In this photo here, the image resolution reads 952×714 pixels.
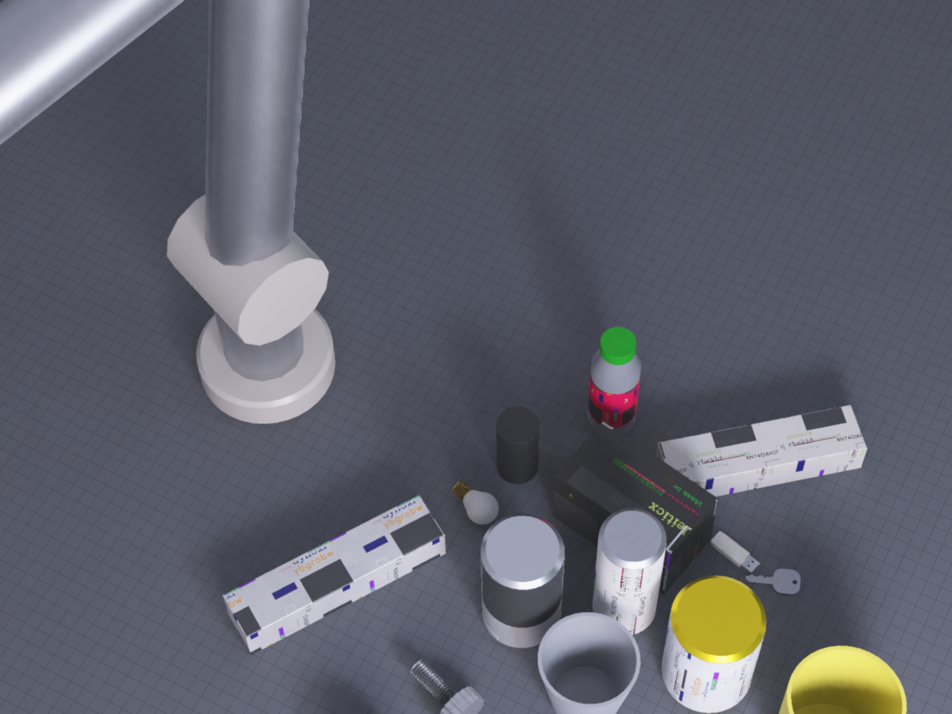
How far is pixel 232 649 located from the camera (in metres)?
1.587

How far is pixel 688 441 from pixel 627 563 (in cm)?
20.1

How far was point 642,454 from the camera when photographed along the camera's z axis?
5.229 feet

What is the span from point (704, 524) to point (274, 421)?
39.4 centimetres

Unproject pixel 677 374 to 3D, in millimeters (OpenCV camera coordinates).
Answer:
(182, 16, 1723)

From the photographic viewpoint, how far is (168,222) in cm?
182.2

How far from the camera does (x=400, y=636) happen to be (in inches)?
62.62

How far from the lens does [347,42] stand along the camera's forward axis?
1.940m

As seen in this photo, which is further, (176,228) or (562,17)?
(562,17)

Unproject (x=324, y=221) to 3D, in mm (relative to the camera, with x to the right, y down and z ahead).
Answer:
(-144, -129, 1820)

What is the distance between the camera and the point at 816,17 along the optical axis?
1.949m

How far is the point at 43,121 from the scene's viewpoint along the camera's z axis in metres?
1.890

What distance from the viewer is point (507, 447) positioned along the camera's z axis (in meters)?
1.615

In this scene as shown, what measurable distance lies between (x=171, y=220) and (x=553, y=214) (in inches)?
14.36

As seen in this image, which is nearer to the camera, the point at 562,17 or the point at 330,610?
the point at 330,610

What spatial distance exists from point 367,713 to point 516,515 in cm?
20.8

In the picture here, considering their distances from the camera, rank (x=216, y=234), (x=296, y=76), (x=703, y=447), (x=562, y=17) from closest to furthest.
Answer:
1. (x=296, y=76)
2. (x=216, y=234)
3. (x=703, y=447)
4. (x=562, y=17)
